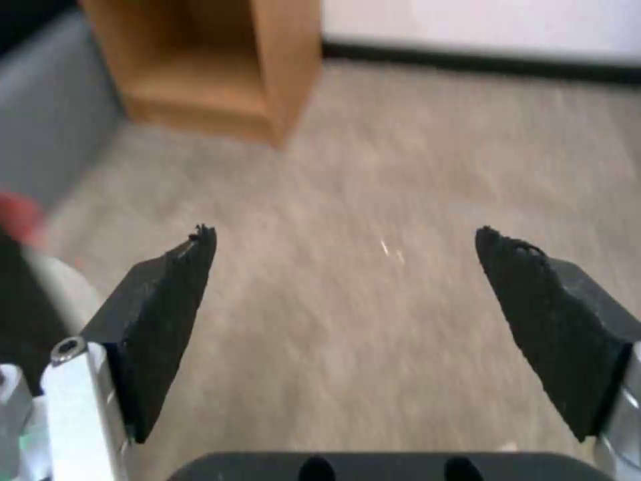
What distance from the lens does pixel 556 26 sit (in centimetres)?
69.5

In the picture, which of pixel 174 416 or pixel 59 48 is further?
pixel 59 48

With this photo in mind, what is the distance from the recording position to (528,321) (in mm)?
100

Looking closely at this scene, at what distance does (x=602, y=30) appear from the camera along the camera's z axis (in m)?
0.675

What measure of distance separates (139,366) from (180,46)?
93.6 cm

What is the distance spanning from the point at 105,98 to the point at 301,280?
1.914 ft

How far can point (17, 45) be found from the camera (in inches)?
23.45

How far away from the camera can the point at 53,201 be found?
63.8 cm

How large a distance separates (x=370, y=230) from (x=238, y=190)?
26.7 centimetres

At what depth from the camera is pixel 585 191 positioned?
0.579m

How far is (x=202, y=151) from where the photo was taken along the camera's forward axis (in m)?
0.716

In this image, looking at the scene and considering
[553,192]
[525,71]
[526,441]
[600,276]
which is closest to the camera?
[526,441]

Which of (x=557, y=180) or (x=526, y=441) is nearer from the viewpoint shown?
(x=526, y=441)

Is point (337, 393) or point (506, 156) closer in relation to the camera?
point (337, 393)

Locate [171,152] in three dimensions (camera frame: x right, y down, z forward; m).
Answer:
(-0.332, -0.148, 0.723)

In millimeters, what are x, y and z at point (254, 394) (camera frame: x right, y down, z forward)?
(-87, 151, 426)

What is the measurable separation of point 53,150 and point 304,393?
0.608 meters

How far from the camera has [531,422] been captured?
1.266 ft

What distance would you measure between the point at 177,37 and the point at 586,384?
3.299 ft

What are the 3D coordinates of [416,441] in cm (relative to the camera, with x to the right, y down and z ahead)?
(11.3, 17.8, 38.4)

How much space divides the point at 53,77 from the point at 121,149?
0.155m

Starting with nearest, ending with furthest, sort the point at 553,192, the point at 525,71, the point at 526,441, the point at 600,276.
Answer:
the point at 526,441, the point at 600,276, the point at 553,192, the point at 525,71

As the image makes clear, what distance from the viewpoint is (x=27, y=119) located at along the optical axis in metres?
0.582
